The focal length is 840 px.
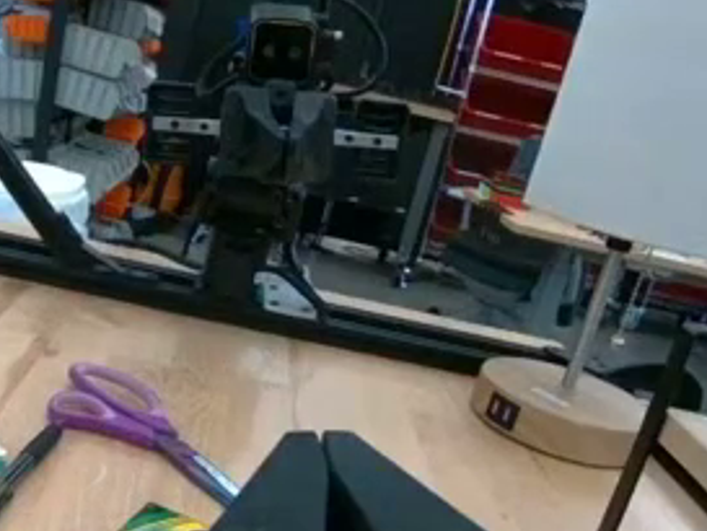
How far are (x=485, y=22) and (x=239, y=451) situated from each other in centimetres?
438.9

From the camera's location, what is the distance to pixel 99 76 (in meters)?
2.612

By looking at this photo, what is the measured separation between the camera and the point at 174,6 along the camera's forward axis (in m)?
4.301

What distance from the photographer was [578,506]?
577 mm

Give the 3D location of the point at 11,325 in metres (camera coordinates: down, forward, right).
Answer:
(0.045, 0.615, -0.263)

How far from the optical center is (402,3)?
465.1 cm

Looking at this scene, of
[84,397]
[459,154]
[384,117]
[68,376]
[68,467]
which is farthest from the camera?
[459,154]

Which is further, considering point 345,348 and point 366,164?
point 345,348

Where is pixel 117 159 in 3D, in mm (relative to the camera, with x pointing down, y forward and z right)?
(-396, 3061, -880)

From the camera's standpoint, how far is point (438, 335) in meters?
0.827

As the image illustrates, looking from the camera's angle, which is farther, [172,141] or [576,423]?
[576,423]

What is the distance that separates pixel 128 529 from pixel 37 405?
17.9cm

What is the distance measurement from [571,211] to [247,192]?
0.853ft

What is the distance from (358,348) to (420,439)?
170 millimetres

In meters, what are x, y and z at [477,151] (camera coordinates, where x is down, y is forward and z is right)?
(-0.591, 4.585, 0.632)

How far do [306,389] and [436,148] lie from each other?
3.942 meters

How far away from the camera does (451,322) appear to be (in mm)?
929

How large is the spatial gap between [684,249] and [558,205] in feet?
0.295

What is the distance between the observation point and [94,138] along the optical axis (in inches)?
119.30

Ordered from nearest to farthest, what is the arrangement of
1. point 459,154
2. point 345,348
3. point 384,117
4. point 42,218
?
point 384,117
point 42,218
point 345,348
point 459,154

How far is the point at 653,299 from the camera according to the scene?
16.203 feet

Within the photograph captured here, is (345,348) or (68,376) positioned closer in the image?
(68,376)

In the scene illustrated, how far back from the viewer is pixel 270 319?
75.9 cm
